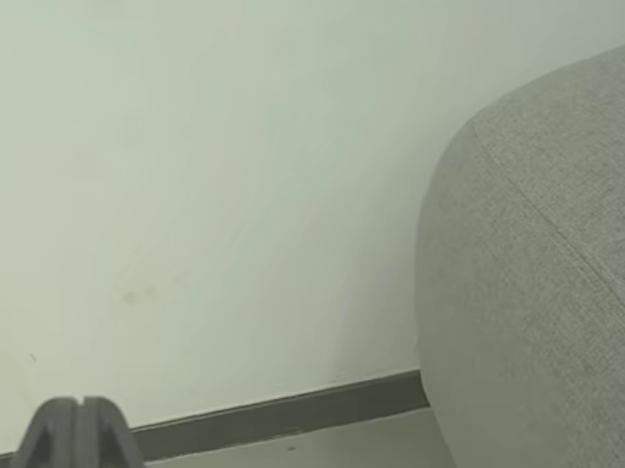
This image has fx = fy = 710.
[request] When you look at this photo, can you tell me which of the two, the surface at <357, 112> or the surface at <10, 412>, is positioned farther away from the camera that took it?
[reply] surface at <10, 412>
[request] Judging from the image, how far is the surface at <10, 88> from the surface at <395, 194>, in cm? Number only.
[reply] 33.0
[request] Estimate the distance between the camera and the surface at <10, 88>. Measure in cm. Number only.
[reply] 55.5
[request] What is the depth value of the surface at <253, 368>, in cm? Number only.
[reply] 71.7
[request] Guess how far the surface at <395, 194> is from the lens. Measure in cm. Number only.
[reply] 64.6
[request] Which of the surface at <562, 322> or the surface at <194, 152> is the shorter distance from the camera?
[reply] surface at <562, 322>
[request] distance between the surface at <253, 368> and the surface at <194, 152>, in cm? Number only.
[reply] 23.5
